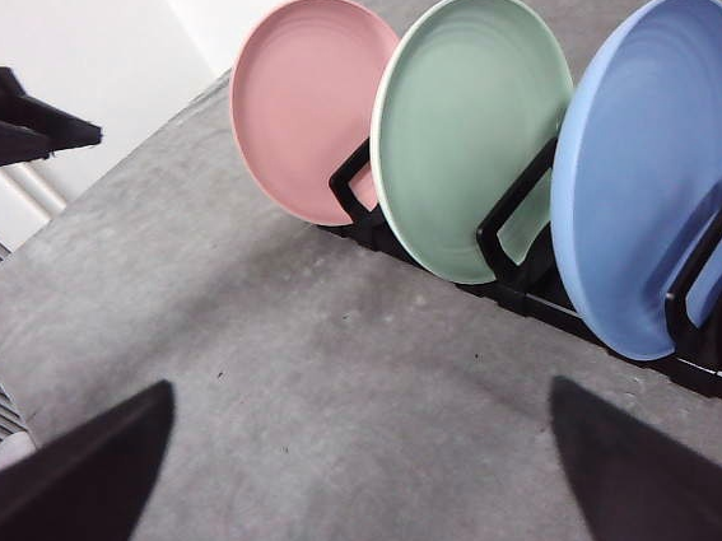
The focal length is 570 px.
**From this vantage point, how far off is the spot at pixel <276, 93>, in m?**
0.511 meters

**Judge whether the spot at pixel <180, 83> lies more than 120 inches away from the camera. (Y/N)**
N

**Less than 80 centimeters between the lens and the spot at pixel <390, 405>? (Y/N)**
Y

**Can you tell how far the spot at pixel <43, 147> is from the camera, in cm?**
30.1 centimeters

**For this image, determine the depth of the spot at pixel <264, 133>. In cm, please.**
50.8 centimeters

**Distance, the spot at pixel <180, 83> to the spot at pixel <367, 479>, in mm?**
1436 millimeters

